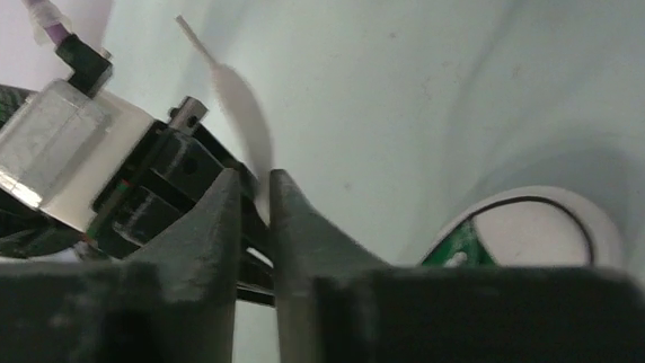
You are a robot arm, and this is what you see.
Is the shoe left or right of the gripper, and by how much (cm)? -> Right by 16.5 cm.
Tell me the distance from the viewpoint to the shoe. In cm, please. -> 28.0 cm.
